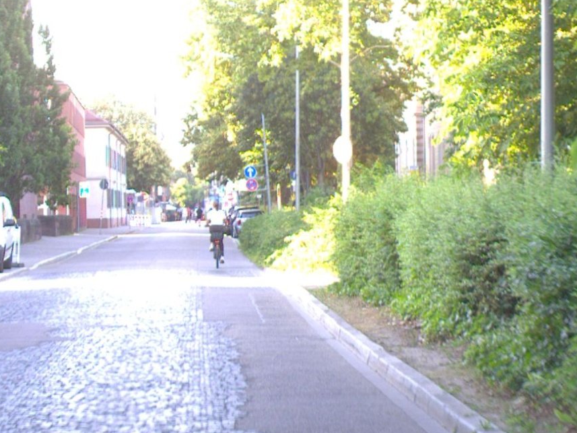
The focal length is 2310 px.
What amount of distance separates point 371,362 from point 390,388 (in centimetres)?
370

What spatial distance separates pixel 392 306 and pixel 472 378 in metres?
13.3

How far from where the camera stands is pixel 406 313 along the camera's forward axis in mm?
32628

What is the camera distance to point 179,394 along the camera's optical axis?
67.2 ft

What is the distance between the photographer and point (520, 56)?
4058 cm

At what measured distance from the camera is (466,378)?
20796 millimetres

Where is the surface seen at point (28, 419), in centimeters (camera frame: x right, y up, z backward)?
(-199, -155, -1766)

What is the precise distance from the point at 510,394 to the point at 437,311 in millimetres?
10402

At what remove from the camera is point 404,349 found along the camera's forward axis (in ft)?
86.0

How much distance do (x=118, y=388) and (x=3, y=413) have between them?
2.94m

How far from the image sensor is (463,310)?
997 inches

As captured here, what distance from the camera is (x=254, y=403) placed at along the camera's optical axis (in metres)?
19.7

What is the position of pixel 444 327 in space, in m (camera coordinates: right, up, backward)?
(1.74, -1.23, -25.90)

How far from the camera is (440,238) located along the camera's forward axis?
28.9 m

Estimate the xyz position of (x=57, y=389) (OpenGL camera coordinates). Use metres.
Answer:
(-2.11, -1.57, -21.04)

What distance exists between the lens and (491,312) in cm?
2394
